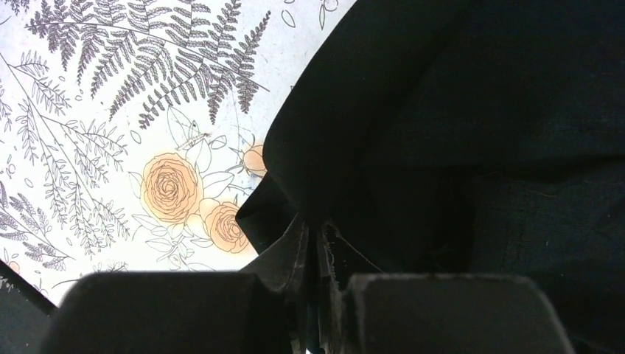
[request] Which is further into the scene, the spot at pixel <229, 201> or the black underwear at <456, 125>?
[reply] The spot at pixel <229, 201>.
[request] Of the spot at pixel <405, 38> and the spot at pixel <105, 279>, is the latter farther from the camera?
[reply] No.
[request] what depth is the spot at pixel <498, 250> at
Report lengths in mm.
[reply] About 131 millimeters.
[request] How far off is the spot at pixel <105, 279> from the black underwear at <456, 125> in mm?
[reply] About 132 millimeters.
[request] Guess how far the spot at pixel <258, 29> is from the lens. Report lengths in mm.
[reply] About 154 millimeters.
